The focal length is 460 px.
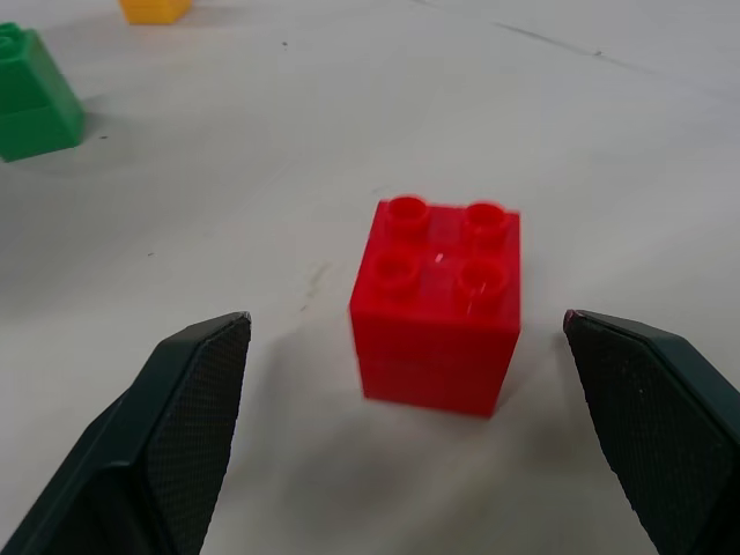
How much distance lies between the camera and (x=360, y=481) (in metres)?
0.102

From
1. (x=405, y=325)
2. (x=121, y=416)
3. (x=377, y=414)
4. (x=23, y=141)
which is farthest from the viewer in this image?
(x=23, y=141)

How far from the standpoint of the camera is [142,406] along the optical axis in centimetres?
6.2

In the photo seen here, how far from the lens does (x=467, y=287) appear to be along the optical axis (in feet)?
0.286

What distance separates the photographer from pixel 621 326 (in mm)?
81

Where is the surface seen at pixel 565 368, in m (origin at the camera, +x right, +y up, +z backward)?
(0.051, -0.023, -0.114)

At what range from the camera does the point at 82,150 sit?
20.0cm

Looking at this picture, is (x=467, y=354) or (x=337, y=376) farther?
(x=337, y=376)

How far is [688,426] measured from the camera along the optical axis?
63 millimetres

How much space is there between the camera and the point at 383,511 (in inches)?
3.83

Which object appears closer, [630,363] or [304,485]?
[630,363]

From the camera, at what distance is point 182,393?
6.4 centimetres

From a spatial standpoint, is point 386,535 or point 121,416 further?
point 386,535

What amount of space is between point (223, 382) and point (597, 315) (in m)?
0.075

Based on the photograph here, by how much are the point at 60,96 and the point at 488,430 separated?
0.216 m

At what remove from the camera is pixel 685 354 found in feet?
0.233

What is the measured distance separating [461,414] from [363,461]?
2.6 centimetres

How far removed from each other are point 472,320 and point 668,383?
0.032 metres

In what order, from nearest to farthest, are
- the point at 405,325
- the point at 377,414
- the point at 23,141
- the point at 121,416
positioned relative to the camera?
1. the point at 121,416
2. the point at 405,325
3. the point at 377,414
4. the point at 23,141

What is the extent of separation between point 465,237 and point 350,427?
53 mm

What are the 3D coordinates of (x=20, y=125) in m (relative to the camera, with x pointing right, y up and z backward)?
(-0.144, 0.064, -0.189)

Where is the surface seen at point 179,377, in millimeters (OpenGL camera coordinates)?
(-27, -15, -66)
